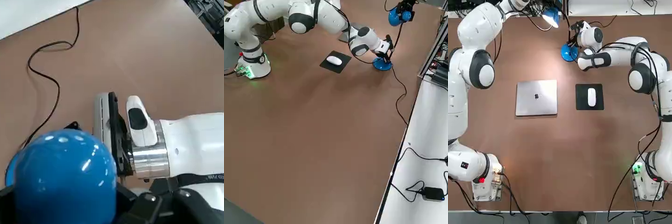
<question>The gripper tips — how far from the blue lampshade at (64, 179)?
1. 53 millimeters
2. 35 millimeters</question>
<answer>1</answer>
